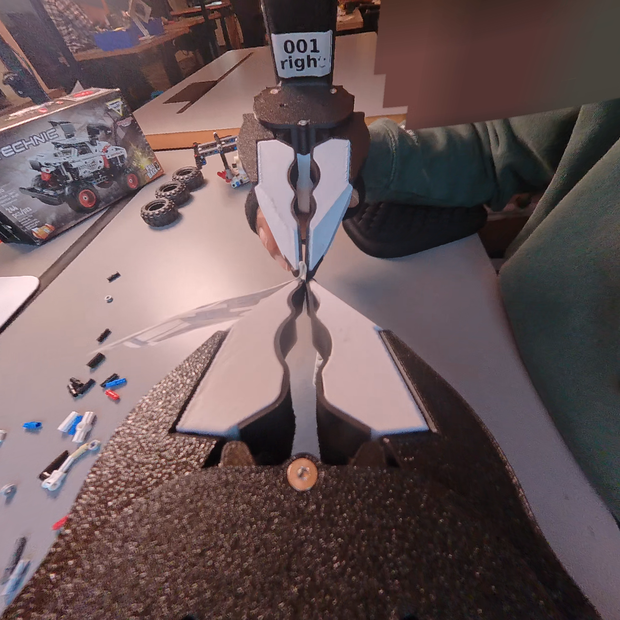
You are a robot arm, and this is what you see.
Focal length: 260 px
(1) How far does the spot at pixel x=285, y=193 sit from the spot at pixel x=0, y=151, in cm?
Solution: 47.9 centimetres
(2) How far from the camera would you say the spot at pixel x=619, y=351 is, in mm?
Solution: 169 millimetres
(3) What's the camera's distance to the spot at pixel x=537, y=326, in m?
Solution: 0.221 metres
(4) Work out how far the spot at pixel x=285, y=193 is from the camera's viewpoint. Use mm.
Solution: 160 millimetres
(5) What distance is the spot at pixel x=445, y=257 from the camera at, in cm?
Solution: 32.1 centimetres
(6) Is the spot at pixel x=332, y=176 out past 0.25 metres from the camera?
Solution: No
